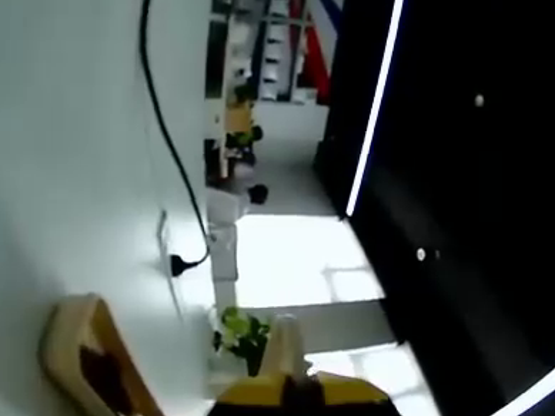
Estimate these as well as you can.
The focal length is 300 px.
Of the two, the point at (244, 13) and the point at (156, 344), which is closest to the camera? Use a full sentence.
Of the point at (244, 13) and the point at (156, 344), the camera is closer to the point at (156, 344).
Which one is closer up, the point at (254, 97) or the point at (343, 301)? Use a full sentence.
Depth-wise, of the point at (254, 97) and the point at (343, 301), the nearer is the point at (343, 301).
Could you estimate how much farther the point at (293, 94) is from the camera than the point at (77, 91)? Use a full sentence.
In this image, the point at (293, 94) is behind the point at (77, 91) by roughly 4.73 metres.
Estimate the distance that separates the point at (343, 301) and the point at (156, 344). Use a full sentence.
From the point at (343, 301) to the point at (156, 344) it is 3.27 metres.
